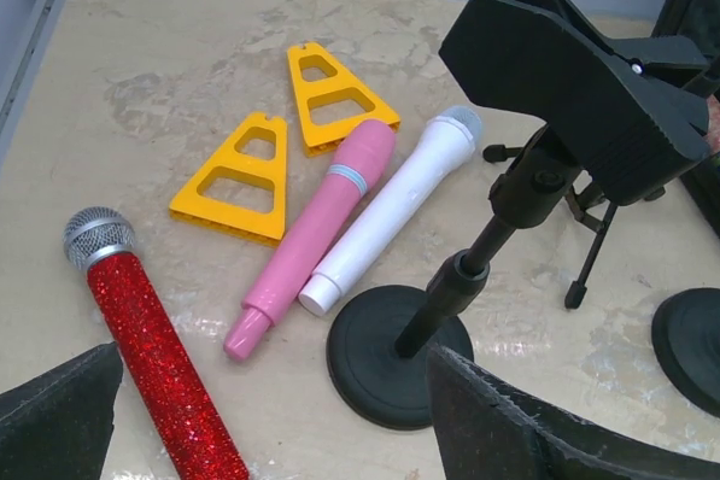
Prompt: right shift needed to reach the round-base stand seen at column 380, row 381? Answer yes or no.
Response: yes

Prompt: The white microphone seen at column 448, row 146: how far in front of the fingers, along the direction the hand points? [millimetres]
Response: ~291 millimetres

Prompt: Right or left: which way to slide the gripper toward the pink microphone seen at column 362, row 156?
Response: right

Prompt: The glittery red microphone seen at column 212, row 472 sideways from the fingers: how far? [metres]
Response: 0.045 metres to the left

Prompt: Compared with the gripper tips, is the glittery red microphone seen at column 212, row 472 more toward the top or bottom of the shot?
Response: bottom

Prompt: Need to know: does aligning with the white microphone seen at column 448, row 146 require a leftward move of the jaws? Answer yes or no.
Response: no

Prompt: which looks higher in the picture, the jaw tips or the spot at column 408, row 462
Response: the jaw tips

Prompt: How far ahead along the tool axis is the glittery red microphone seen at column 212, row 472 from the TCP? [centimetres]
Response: ~3.6 centimetres

